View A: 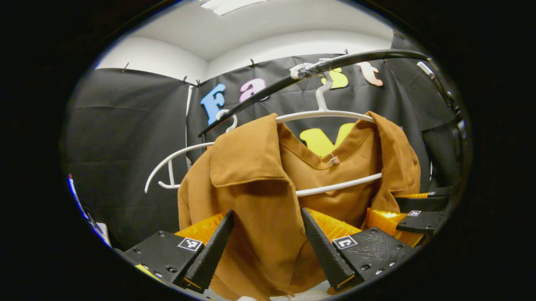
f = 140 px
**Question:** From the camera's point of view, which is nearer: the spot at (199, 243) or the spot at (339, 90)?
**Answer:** The spot at (199, 243)

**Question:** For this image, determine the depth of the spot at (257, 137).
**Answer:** Approximately 11.8 cm

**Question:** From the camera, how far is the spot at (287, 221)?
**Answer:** Approximately 10.8 cm

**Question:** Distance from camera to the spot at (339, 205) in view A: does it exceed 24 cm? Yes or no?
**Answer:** No

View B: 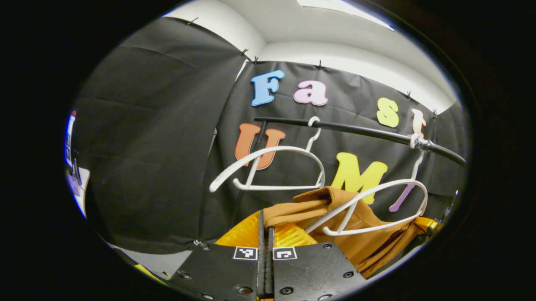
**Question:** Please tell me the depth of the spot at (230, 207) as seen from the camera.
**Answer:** Approximately 80.3 cm

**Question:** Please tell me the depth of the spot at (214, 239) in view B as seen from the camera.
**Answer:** Approximately 79.4 cm

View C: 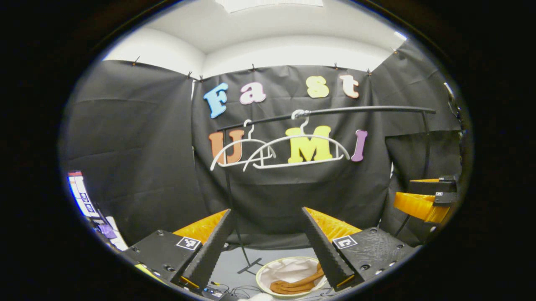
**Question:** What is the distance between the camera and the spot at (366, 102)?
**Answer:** Approximately 75.9 cm

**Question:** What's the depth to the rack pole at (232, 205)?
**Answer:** Approximately 69.3 cm

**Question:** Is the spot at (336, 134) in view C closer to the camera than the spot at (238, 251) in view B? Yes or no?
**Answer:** No

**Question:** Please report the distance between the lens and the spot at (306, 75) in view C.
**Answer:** Approximately 86.9 cm

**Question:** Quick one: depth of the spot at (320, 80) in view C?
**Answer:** Approximately 84.6 cm

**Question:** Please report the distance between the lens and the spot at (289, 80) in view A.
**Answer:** Approximately 16.4 cm

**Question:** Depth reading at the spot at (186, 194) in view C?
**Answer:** Approximately 85.2 cm

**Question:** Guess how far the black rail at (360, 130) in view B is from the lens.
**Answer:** Approximately 20.5 cm

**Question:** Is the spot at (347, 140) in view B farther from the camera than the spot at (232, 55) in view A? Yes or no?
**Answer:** No

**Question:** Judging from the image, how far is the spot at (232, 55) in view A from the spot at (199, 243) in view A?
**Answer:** Approximately 182.1 cm

